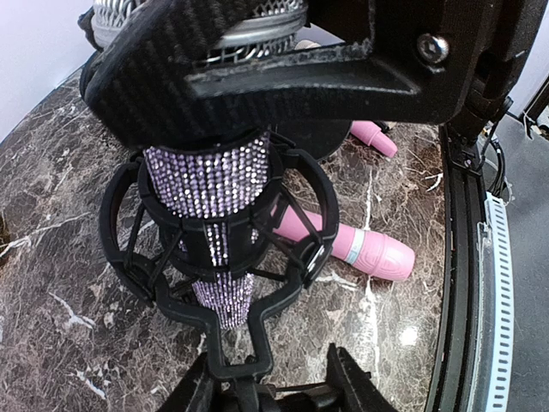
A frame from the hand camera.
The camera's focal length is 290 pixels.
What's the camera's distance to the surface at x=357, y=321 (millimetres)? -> Roughly 270 millimetres from the viewpoint.
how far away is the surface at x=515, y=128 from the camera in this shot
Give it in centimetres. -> Close to 50.6 centimetres.
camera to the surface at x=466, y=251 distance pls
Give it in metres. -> It's roughly 0.322 metres from the lens.
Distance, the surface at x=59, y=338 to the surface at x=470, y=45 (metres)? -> I'd say 0.351 metres.
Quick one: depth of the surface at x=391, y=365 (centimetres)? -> 24.6 centimetres.
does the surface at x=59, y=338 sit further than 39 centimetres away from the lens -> no
